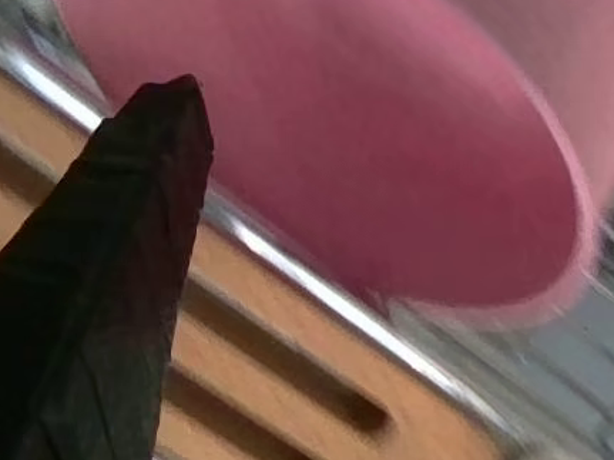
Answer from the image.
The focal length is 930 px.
**Question:** What distance is there between the point at (503, 255) and the point at (368, 332)?
A: 36 millimeters
B: 22 millimeters
**Answer:** A

**Question:** What distance is there between the point at (388, 49) and the pink bowl at pixel (365, 43)?
**Answer:** 6 millimeters

**Question:** What distance is there between the point at (329, 450) and the point at (416, 94)?
A: 84 millimeters
B: 45 millimeters
**Answer:** A

**Question:** What distance is there between the point at (17, 63) and the point at (64, 278)?
A: 118 millimeters
B: 182 millimeters
C: 279 millimeters
**Answer:** A

**Question:** Where along the depth axis is the pink bowl at pixel (365, 43), counting from the camera?
A: 223 millimeters
B: 137 millimeters
**Answer:** A

**Question:** the depth at the point at (368, 332)?
A: 389 millimeters
B: 210 millimeters
C: 113 millimeters
D: 721 millimeters
**Answer:** B

**Question:** How far back from the lens is the point at (64, 278)?
A: 159 millimeters
B: 92 millimeters
**Answer:** B

